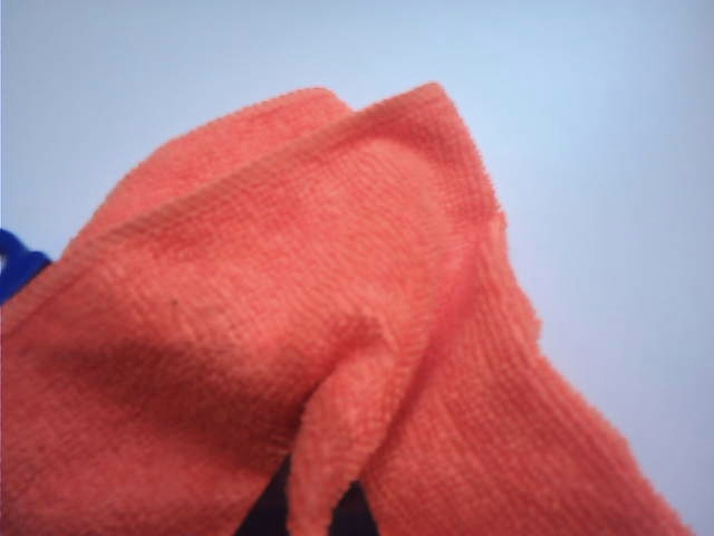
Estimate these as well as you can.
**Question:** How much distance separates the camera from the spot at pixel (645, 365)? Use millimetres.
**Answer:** 141 millimetres

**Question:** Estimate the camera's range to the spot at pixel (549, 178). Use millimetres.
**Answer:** 163 millimetres

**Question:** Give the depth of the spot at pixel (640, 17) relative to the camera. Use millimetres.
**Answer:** 200 millimetres

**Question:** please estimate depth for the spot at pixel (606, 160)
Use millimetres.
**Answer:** 170 millimetres

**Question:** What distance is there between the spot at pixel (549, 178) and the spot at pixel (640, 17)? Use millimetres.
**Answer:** 94 millimetres

